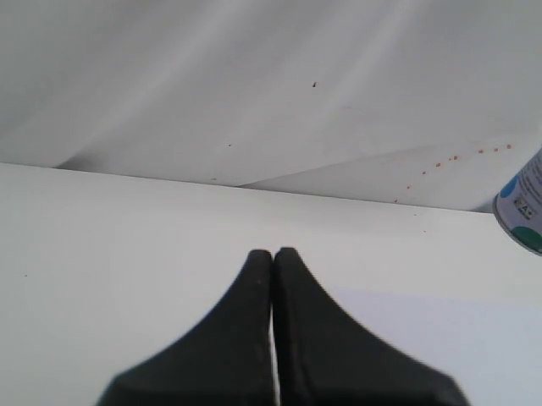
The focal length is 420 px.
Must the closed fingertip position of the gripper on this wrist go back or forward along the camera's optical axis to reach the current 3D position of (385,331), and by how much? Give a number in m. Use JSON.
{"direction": "forward", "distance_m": 0.329}

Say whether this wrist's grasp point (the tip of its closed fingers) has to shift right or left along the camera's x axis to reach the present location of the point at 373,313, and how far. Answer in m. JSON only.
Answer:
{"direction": "right", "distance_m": 0.116}

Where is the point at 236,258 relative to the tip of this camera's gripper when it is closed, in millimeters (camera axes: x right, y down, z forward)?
(-43, 62, 407)

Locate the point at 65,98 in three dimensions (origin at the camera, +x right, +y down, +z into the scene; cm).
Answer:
(-30.3, -12.8, 62.6)

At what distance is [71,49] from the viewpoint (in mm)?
586

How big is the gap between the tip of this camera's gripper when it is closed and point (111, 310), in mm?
356

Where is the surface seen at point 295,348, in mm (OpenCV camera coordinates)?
(4, 27, 68)

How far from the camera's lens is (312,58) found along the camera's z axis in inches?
23.58

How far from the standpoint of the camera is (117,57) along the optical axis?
0.593m

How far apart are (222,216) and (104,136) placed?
9.12 inches

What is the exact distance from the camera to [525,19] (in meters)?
0.574

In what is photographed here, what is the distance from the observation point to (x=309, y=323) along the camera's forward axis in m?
0.077

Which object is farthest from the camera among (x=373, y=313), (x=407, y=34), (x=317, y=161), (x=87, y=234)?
(x=317, y=161)

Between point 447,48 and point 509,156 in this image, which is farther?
point 509,156

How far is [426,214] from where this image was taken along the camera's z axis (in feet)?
2.356

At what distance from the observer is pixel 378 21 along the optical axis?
0.572 meters

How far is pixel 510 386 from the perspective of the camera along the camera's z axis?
1.325 ft

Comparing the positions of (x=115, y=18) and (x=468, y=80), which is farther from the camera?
(x=468, y=80)

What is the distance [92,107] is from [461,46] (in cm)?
54.5

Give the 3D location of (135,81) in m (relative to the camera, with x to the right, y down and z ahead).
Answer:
(-0.197, -0.151, 0.614)

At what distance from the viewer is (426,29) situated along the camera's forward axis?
57.9 centimetres

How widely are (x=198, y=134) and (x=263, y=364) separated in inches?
24.48

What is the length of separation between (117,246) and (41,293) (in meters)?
0.104

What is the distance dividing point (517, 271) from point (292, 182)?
357 millimetres

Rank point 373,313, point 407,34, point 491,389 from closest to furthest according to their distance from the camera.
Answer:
1. point 491,389
2. point 373,313
3. point 407,34

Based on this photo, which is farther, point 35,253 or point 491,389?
point 35,253

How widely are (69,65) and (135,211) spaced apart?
22.7 centimetres
